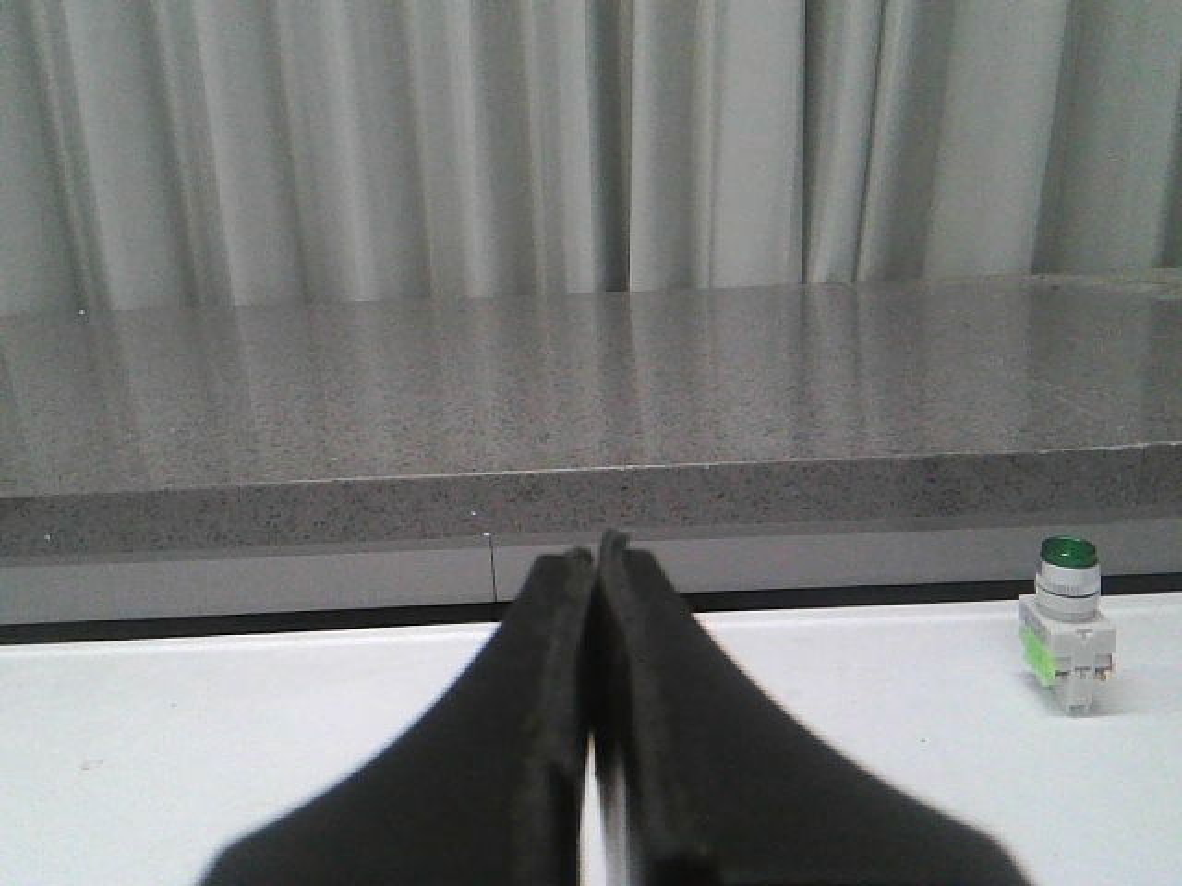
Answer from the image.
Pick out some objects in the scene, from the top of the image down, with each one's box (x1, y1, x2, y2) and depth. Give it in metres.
- gray curtain: [0, 0, 1182, 312]; 1.103 m
- white bottle with green cap: [1019, 535, 1116, 714]; 0.426 m

